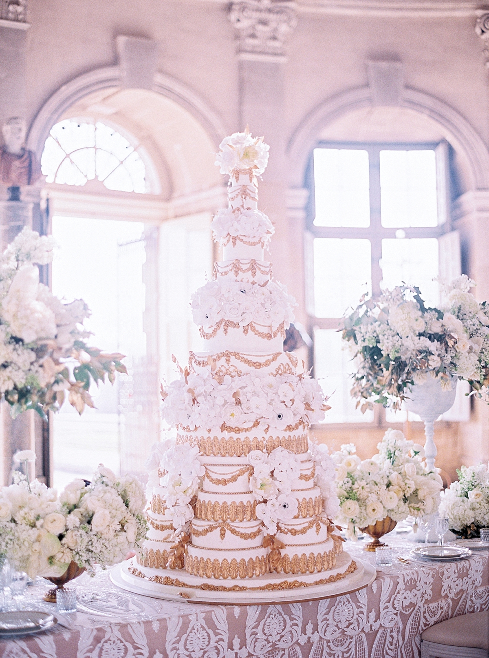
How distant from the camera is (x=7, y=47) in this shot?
24.1 feet

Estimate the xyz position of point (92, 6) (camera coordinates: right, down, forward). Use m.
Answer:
(-1.57, -3.33, 7.88)

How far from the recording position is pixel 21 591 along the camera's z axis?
327cm

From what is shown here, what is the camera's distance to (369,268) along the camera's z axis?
9688mm

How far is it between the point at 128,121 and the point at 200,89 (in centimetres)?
120

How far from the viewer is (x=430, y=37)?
8.91 meters

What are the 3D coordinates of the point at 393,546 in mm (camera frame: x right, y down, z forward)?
(914, 1330, 4672)

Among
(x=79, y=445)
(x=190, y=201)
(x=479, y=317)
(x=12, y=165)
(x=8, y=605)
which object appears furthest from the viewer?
(x=79, y=445)

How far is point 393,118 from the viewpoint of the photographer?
938 centimetres

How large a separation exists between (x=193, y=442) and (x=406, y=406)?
1.80 metres

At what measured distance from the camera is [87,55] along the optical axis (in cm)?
784

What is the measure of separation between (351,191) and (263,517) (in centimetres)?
673

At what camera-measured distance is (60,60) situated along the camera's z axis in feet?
25.3

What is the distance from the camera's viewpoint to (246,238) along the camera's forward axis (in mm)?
4125

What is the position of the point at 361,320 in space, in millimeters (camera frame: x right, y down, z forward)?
(779, -54, 5074)

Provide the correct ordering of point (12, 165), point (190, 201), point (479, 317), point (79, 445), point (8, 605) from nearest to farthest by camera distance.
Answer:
point (8, 605)
point (479, 317)
point (12, 165)
point (190, 201)
point (79, 445)

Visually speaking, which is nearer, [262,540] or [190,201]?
[262,540]

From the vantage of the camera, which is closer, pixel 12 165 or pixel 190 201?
pixel 12 165

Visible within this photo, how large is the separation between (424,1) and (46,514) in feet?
25.2

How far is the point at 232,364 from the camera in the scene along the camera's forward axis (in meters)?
3.93

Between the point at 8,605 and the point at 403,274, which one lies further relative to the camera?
the point at 403,274

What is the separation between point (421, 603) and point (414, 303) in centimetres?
179

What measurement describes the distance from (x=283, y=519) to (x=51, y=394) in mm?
1333
